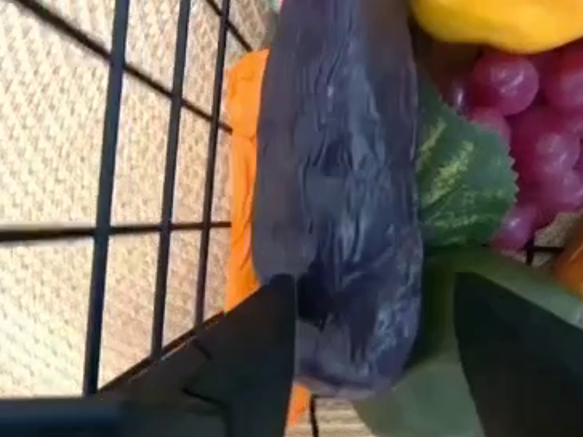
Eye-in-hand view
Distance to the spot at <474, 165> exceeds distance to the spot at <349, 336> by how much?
~0.035 metres.
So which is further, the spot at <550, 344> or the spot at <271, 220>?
The spot at <271, 220>.
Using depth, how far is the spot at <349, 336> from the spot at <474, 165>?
~0.063 metres.
